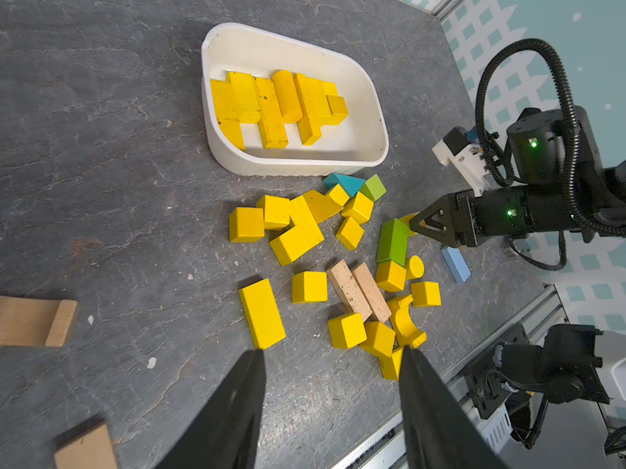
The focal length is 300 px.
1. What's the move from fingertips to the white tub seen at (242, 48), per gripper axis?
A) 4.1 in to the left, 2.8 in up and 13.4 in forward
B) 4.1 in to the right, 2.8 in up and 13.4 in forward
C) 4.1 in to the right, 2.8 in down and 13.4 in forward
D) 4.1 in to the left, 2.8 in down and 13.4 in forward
A)
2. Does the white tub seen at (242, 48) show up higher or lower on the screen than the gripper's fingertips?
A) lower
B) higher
B)
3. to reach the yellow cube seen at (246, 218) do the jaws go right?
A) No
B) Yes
A)
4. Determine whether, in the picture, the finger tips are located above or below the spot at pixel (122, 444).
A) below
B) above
B)
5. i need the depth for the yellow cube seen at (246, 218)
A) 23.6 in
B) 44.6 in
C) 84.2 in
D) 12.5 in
D)
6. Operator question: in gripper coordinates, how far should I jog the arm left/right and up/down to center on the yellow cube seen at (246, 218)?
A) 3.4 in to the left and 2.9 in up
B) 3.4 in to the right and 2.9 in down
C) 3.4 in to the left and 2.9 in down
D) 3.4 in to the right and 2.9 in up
C)
